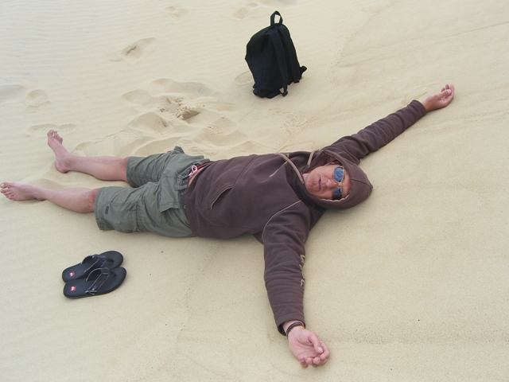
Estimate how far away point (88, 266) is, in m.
2.404
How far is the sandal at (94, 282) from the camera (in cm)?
236.1
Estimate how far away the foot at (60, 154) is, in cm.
305.8
